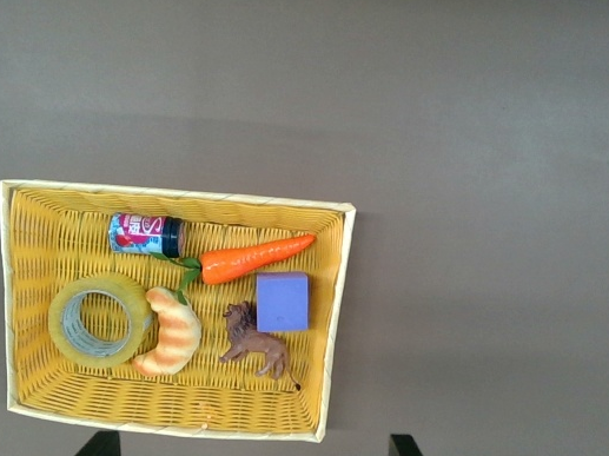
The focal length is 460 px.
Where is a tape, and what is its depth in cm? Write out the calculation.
Pixel: (72, 338)
Opposite edges: (52, 337), (148, 305)
Apparent span = √((148 - 52)² + (337 - 305)²) = 101 px
Actual span ≈ 11.8 cm
Depth = focal length · actual span / apparent span = 460 · 11.8 / 101 = 53.7 cm
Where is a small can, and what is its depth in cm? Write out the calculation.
Pixel: (133, 232)
Opposite edges: (108, 232), (184, 238)
Apparent span = √((184 - 108)² + (238 - 232)²) = 76 px
Actual span ≈ 8.5 cm
Depth = focal length · actual span / apparent span = 460 · 8.5 / 76 = 51.4 cm
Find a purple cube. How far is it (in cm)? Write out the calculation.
Pixel: (282, 291)
Opposite edges: (282, 272), (282, 330)
Apparent span = 330 - 272 = 58 px
Actual span ≈ 6.7 cm
Depth = focal length · actual span / apparent span = 460 · 6.7 / 58 = 53.1 cm
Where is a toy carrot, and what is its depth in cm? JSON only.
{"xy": [219, 265], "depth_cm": 54.3}
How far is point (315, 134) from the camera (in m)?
0.556
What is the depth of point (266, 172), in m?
0.562
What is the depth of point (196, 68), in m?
0.537
